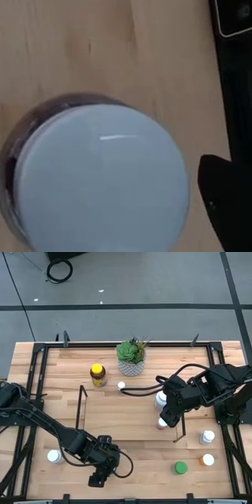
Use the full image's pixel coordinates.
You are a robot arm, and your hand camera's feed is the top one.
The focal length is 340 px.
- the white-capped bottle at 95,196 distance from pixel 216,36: 7.1 inches
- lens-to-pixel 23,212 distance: 3.5 inches
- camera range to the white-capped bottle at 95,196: 3.7 inches
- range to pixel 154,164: 4.0 inches
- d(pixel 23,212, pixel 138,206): 1.3 inches
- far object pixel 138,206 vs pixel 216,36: pixel 216,36
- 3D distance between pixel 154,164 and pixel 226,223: 1.0 inches
